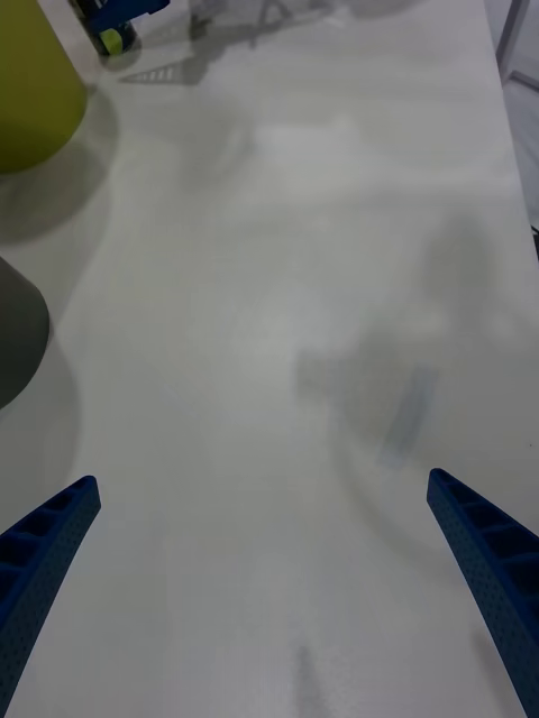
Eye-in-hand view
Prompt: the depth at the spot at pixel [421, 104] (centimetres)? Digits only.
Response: 41.9

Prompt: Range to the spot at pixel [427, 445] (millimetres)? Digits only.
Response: 321

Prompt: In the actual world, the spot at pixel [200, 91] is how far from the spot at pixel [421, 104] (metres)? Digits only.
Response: 0.238

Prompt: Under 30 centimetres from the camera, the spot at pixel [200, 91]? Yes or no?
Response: no

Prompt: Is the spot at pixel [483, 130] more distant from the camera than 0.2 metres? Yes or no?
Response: yes

